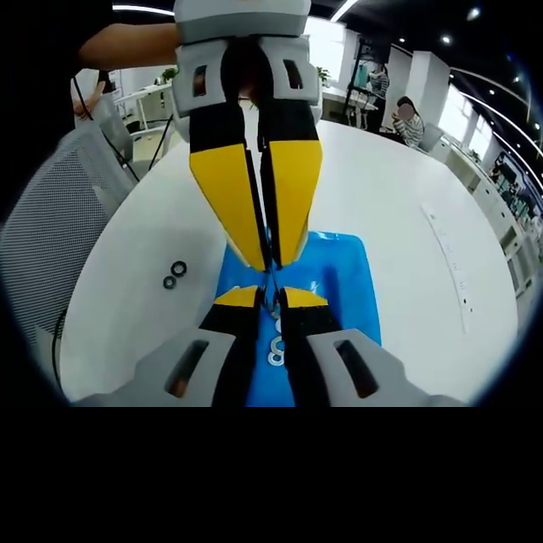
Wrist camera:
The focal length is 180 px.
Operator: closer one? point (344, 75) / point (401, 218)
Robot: point (401, 218)
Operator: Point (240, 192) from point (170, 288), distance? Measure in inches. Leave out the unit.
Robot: 6.1
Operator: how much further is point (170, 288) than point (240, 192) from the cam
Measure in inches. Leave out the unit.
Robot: 3.5
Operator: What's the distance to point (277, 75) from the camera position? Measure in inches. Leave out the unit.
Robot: 2.7
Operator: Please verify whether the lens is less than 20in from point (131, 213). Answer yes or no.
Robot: yes
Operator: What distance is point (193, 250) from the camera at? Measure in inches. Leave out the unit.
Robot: 7.3
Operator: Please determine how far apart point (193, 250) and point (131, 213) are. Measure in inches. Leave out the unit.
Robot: 5.2
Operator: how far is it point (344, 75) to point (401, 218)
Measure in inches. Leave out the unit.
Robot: 166.0
